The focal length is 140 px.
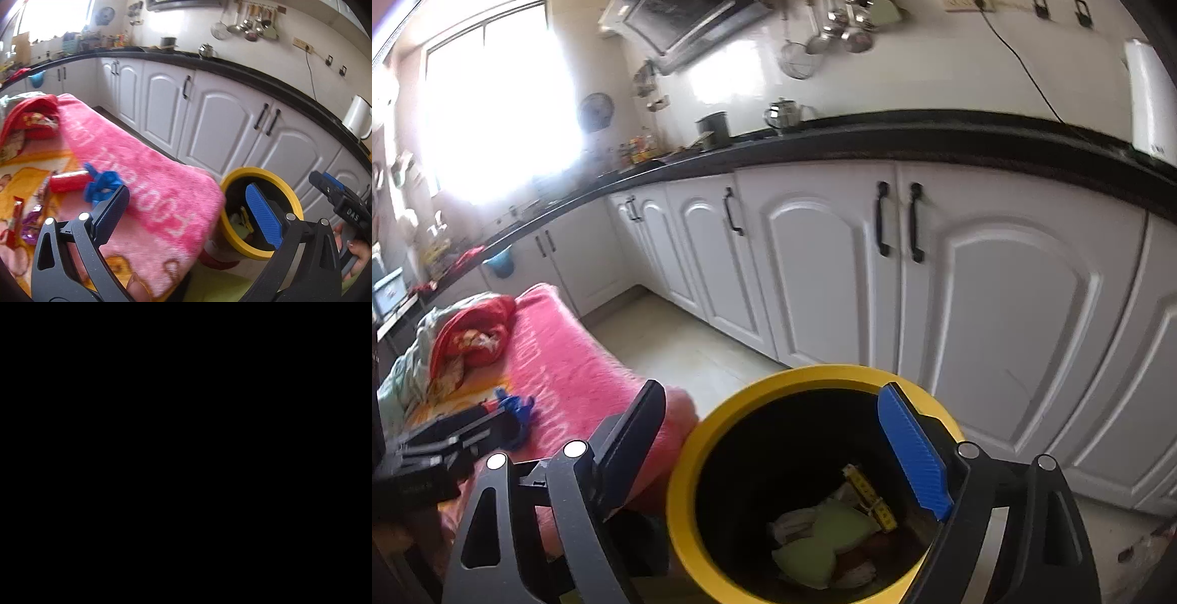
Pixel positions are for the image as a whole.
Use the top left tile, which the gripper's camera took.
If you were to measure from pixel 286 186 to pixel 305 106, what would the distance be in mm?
316

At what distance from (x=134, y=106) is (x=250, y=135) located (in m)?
0.849

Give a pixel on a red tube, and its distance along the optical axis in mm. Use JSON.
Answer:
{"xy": [67, 181], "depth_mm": 169}

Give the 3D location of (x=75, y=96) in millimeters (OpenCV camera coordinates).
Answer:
(-1175, -544, 1110)

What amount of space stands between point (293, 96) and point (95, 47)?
2.118 metres

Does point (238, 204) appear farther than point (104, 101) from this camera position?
No

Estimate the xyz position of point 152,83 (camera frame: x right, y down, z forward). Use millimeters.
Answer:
(-215, -406, 827)

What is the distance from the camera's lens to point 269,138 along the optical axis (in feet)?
1.826

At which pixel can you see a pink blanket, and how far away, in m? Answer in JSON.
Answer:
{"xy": [151, 186], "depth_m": 0.237}

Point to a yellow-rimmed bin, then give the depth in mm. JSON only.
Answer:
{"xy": [282, 186], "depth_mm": 356}

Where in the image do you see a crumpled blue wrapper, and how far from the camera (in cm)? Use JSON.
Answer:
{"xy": [102, 186], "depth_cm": 18.2}

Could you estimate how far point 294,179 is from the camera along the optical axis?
0.539 m

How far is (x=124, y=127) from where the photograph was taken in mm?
1264

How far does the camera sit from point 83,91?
45.86 inches

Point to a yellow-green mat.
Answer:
(221,286)

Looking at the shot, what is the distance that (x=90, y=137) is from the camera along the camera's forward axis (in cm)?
29.6

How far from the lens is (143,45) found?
4.500 feet

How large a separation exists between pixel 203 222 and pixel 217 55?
48.41 inches

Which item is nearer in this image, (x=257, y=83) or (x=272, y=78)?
(x=257, y=83)

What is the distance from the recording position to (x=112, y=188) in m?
0.186

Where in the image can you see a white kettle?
(358, 119)

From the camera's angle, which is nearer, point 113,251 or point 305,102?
point 113,251

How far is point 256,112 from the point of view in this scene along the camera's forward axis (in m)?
0.547
